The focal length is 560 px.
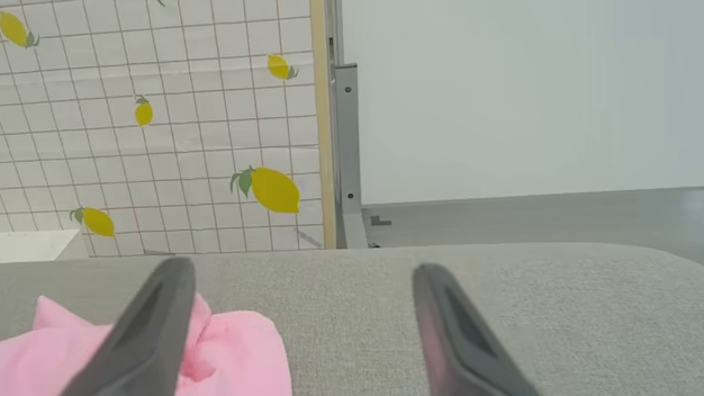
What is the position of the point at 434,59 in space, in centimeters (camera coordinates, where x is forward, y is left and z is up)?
(101.4, -14.3, 24.3)

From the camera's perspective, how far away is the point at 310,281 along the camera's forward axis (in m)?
0.42

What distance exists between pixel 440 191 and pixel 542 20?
348 mm

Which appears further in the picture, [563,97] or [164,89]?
[563,97]

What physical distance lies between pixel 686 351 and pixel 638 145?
0.84 m

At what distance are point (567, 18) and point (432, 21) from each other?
0.732 feet

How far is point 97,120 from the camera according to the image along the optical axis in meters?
0.89

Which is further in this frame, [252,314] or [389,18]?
[389,18]

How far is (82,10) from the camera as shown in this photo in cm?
81.1

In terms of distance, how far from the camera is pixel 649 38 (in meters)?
1.02

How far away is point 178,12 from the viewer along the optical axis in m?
0.82

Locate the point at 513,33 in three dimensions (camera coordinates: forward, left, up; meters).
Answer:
(1.002, -0.273, 0.280)

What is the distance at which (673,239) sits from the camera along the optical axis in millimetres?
1205

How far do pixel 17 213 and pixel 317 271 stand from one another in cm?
78.4

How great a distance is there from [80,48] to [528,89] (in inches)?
30.06

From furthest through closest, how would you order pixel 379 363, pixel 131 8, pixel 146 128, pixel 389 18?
1. pixel 389 18
2. pixel 146 128
3. pixel 131 8
4. pixel 379 363

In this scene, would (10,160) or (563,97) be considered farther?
(563,97)

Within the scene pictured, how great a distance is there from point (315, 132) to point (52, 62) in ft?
1.42

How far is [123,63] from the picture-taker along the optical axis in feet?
2.78

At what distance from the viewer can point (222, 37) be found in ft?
2.75

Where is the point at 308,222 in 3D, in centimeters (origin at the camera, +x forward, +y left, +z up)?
(97.2, 7.5, -4.3)

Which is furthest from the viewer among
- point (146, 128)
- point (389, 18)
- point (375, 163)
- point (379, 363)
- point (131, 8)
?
point (375, 163)

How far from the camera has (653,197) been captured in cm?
119.0
